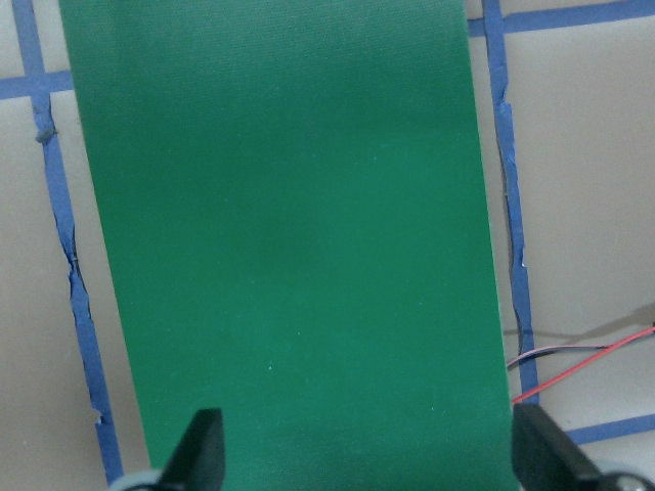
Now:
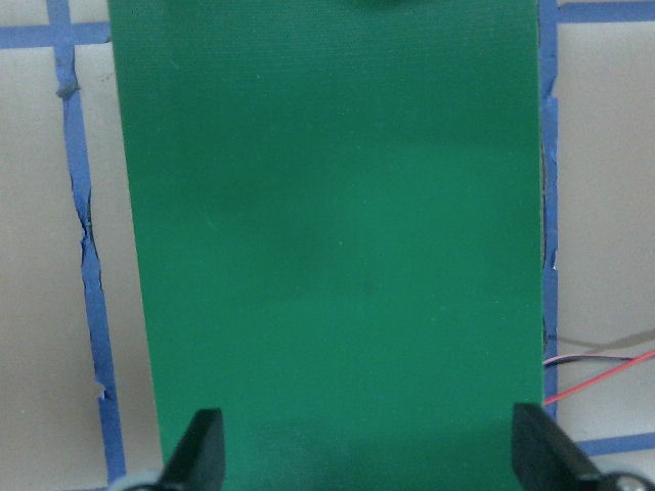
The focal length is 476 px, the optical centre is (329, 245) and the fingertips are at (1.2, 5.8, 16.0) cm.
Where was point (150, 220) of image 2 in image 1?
[122, 237]
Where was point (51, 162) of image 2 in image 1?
[35, 203]
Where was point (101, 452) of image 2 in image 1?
[102, 477]
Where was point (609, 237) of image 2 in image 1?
[574, 232]
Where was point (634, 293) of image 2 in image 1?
[602, 283]
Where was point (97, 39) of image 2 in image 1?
[70, 85]
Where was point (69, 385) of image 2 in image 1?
[66, 413]
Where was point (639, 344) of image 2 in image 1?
[611, 332]
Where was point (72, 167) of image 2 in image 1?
[55, 206]
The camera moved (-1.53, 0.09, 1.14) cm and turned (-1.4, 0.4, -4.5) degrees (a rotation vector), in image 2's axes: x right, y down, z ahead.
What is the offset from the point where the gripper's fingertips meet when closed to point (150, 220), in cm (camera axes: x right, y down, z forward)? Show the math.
Same point in image 1: (122, 237)
Lens distortion: small
Corrected for the turn = (122, 237) rotated by (1.4, -0.4, 4.5) degrees = (120, 209)
Parallax in x = 120 - 150 = -30 px
Pixels from centre = 120 - 329 = -209 px
Depth = (focal length · move right - pixels from centre · move ahead) / parallax = (476 · (-1.53) - (-209) · 1.14) / (-30) = (-728.28 - (-238.26)) / (-30) = -490.02 / (-30) = 16.3 cm
Right of the camera = (x - centre x) · depth / focal length = (150 - 329) · 16.3 / 476 = -6.1 cm
Down from the camera = (y - centre y) · depth / focal length = (220 - 245) · 16.3 / 476 = -0.9 cm
Offset = (right, down, depth) - fingertips = (-6.1, -0.9, 16.3) - (1.2, 5.8, 16.0) = (-7.3, -6.7, 0.3) cm
Would the fingertips close on that exact spot? no
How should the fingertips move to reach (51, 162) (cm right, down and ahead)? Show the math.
Same point in image 1: (35, 203)
Lens distortion: small
Corrected for the turn = (35, 203) rotated by (1.4, -0.4, 4.5) degrees = (34, 168)
Parallax in x = 34 - 51 = -17 px
Pixels from centre = 34 - 329 = -295 px
Depth = (focal length · move right - pixels from centre · move ahead) / parallax = (476 · (-1.53) - (-295) · 1.14) / (-17) = (-728.28 - (-336.3)) / (-17) = -391.98 / (-17) = 23.1 cm
Right of the camera = (x - centre x) · depth / focal length = (51 - 329) · 23.1 / 476 = -13.5 cm
Down from the camera = (y - centre y) · depth / focal length = (162 - 245) · 23.1 / 476 = -4.0 cm
Offset = (right, down, depth) - fingertips = (-13.5, -4.0, 23.1) - (1.2, 5.8, 16.0) = (-14.7, -9.8, 7.1) cm
Would the fingertips close on that exact spot? no
